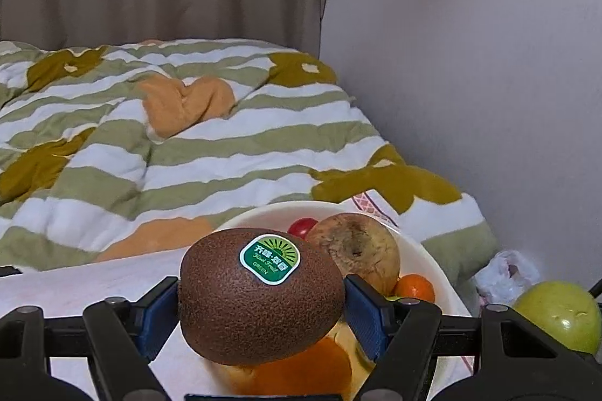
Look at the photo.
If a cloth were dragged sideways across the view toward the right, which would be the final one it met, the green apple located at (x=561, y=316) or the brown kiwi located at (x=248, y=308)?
the green apple

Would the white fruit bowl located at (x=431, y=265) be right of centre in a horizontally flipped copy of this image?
no

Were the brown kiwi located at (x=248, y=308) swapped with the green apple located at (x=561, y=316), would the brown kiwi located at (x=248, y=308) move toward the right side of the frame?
yes

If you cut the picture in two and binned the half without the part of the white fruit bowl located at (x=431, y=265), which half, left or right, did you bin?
left

